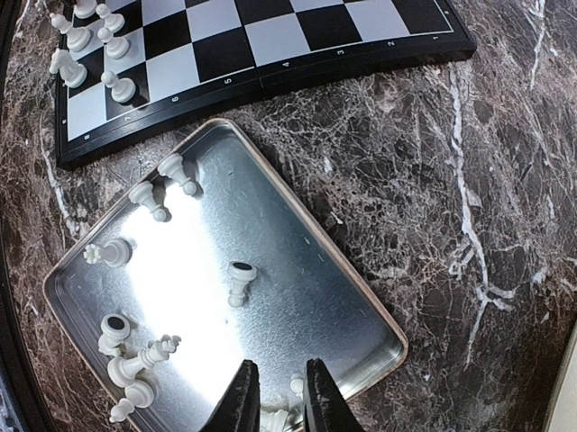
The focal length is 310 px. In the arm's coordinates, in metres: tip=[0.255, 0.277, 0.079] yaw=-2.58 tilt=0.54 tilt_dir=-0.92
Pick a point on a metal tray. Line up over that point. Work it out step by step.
Metal tray: pixel (311, 308)
Going straight down, the gripper lands at: (288, 324)
Offset right in the image ≈ 0.012 m
Offset up in the image ≈ 0.009 m
Image right, in the arm's axes = (cos(yaw), sin(yaw)) = (cos(-2.58), sin(-2.58)) = (-0.846, -0.533)
Image up, in the arm's axes = (-sin(yaw), cos(yaw)) = (0.533, -0.846)
Move = offset right × image right + offset up × image up = 0.012 × (-0.846, -0.533) + 0.009 × (0.533, -0.846) = (-0.005, -0.014) m
Target = tip + move = (0.255, 0.277) + (-0.005, -0.014) = (0.250, 0.263) m
Distance to move = √((-0.005)² + (-0.014)²) = 0.015 m
Lined up already (within 0.02 m)? 0.015 < 0.02, so yes
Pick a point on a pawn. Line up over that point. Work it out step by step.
Pawn: pixel (117, 45)
Going straight down, the gripper lands at: (288, 324)
Offset right in the image ≈ -0.107 m
Offset up in the image ≈ 0.169 m
Image right, in the arm's axes = (cos(yaw), sin(yaw)) = (cos(-2.58), sin(-2.58)) = (-0.846, -0.533)
Image up, in the arm's axes = (-sin(yaw), cos(yaw)) = (0.533, -0.846)
Move = offset right × image right + offset up × image up = -0.107 × (-0.846, -0.533) + 0.169 × (0.533, -0.846) = (0.181, -0.086) m
Target = tip + move = (0.255, 0.277) + (0.181, -0.086) = (0.436, 0.191) m
Distance to move = √(0.181² + (-0.086)²) = 0.200 m
Lined up already (within 0.02 m)? 0.200 ≥ 0.02, so no
